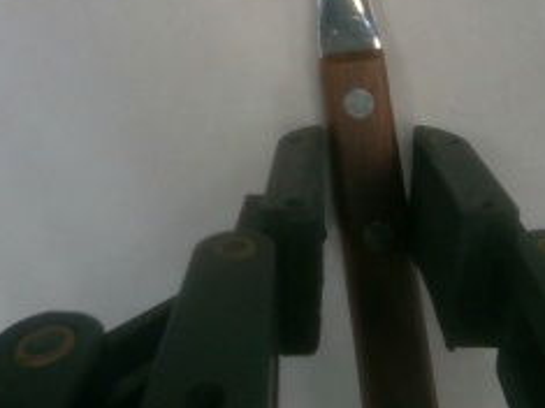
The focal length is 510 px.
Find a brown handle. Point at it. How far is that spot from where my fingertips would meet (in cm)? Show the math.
Where the fingertips would meet: pixel (363, 161), depth ≈ 11.2 cm
Brown handle: pixel (367, 175), depth ≈ 8.9 cm
Forward = object depth - fingertip depth = 8.9 - 11.2 = -2.3 cm
Right of the fingertips ≈ -0.1 cm
Down from the fingertips ≈ 0.1 cm
Distance = √(forward² + right² + down²) = √((-2.3)² + (-0.1)² + 0.1²) = 2.3 cm
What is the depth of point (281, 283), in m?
0.070
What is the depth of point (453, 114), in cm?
11.1
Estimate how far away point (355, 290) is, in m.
0.090
